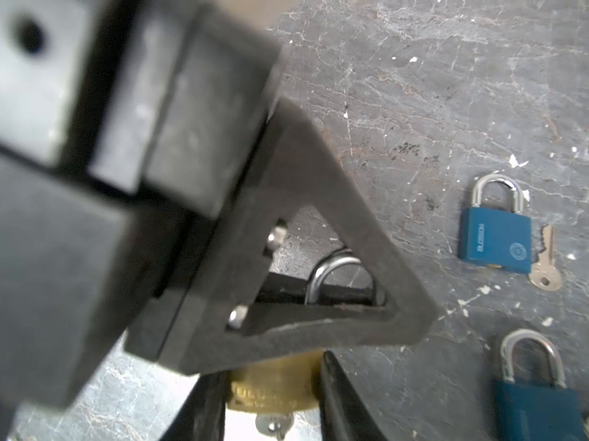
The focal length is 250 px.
[request] How far is point x=375, y=75 beyond point x=341, y=408 as seen from the camera? Use cm. Leave out the unit.
[reply] 16
[request] Depth of the spot @ x=272, y=382 from the viewer? Use cm. Leave out the unit.
[reply] 8
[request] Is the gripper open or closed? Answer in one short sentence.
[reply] The gripper is partly closed, with its fingers around a gold-coloured object.
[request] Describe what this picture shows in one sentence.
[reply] A dark robot gripper is over a worn, grey, marbled surface, with a gold-coloured object between its fingers and blue padlocks and a key lying to the right.
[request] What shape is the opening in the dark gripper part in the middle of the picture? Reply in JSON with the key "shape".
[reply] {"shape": "triangular"}
